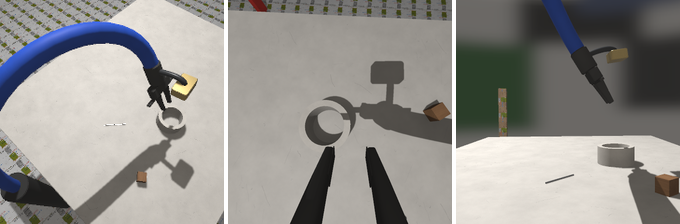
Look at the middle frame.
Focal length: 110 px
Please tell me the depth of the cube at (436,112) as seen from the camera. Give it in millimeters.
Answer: Around 222 millimeters.
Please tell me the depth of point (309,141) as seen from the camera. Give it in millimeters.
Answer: Around 224 millimeters.
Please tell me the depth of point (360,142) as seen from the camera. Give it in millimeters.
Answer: Around 259 millimeters.
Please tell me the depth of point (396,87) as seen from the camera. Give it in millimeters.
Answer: Around 268 millimeters.
